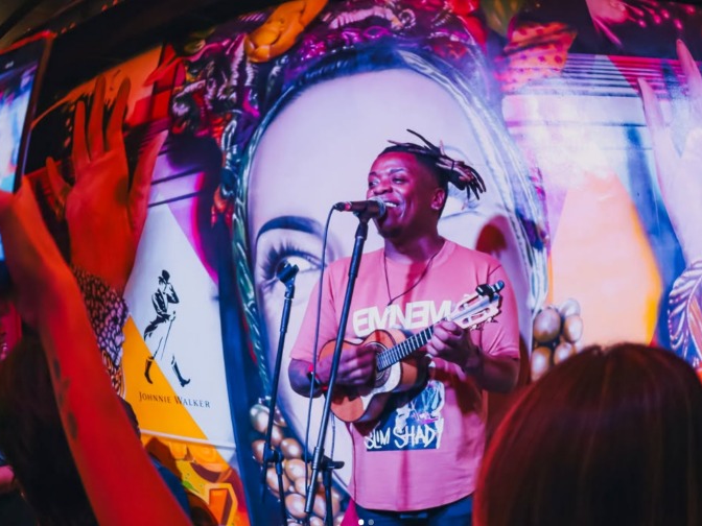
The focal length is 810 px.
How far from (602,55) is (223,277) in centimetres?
175

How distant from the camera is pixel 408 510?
2924 millimetres

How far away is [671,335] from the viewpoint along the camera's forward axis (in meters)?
2.93

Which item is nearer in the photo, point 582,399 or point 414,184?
point 582,399

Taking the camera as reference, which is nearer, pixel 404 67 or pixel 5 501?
pixel 404 67

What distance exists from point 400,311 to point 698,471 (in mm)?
2050

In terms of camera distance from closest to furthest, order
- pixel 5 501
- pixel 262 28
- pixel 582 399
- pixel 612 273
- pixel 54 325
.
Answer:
pixel 582 399
pixel 54 325
pixel 612 273
pixel 262 28
pixel 5 501

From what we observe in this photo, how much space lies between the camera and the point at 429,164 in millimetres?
3067

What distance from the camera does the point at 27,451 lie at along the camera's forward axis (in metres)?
1.72

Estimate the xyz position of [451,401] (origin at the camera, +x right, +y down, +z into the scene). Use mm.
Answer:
(361, 496, 2911)

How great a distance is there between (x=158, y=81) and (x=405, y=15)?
1.25 metres

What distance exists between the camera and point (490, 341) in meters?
2.88

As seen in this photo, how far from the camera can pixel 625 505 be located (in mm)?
943

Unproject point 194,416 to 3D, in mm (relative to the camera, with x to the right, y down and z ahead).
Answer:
(-670, 661, 3483)

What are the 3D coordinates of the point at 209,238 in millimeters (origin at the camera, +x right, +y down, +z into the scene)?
(-607, -105, 3479)

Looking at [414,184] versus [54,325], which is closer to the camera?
[54,325]

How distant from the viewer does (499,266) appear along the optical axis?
9.68 ft

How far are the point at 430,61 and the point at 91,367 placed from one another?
2.14 m

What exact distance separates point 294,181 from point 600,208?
3.95 feet

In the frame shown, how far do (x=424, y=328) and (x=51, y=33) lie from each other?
97.8 inches

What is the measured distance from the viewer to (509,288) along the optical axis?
9.61 ft

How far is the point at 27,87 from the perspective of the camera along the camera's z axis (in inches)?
134

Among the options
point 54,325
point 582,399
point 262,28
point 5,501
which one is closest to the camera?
point 582,399
